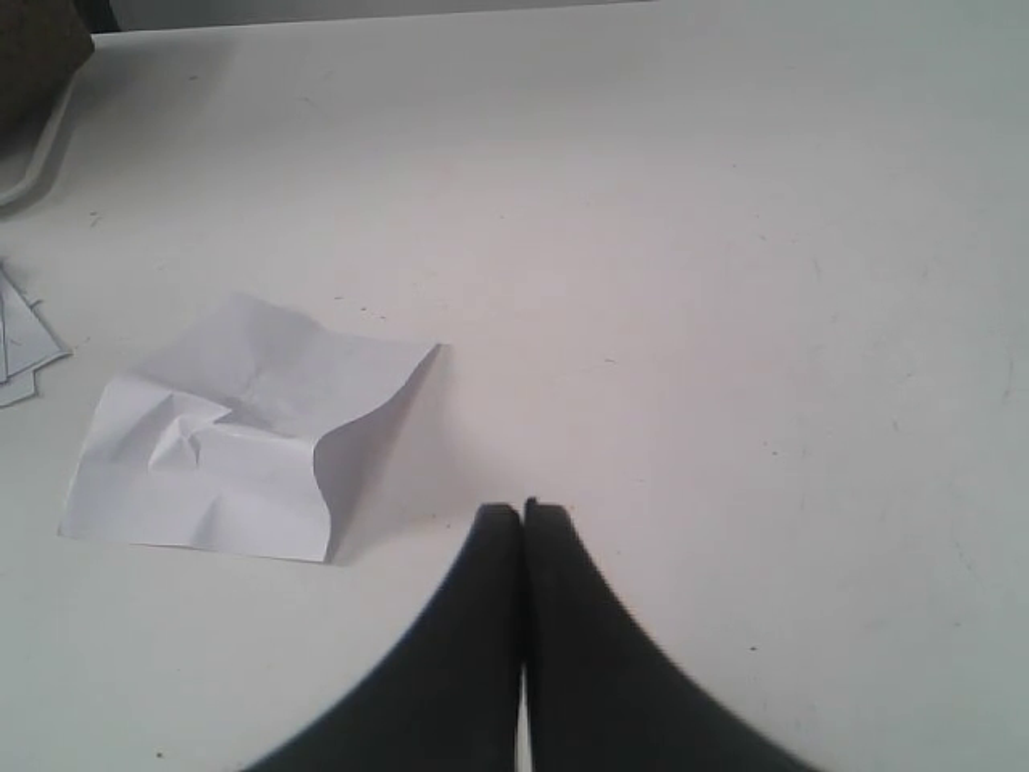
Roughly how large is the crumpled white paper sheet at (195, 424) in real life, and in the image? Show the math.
True span ≈ 10.9 cm
Edges: (100, 400), (370, 470)
Apparent span = √((370 - 100)² + (470 - 400)²) = 279 px
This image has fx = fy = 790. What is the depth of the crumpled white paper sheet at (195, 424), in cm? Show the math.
Distance = focal length × true span / apparent span = 790 × 10.9 / 279 = 30.9 cm
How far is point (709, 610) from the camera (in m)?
0.254
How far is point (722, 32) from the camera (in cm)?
59.6
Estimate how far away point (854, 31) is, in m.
0.585
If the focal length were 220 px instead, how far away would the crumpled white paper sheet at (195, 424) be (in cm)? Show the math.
Distance = focal length × true span / apparent span = 220 × 10.9 / 279 = 8.6 cm
